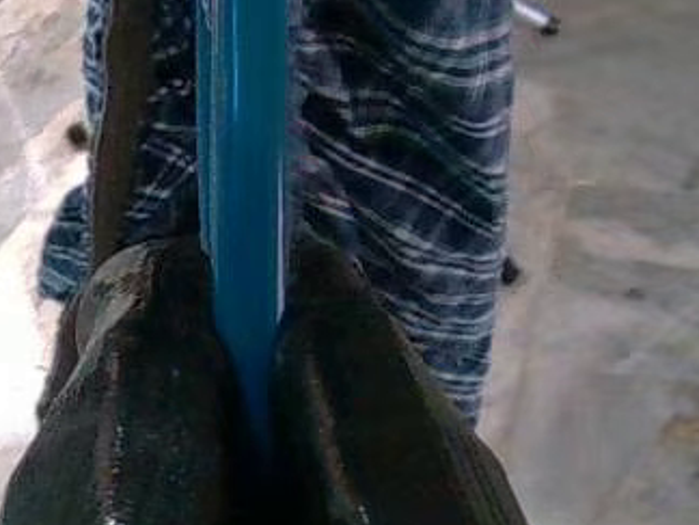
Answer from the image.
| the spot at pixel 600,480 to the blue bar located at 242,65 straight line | 93.6 centimeters. |
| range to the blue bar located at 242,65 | 6.8 centimeters. |
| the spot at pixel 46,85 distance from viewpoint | 119.8 centimeters. |
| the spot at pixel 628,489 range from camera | 93.6 centimeters. |
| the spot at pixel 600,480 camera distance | 93.6 centimeters. |
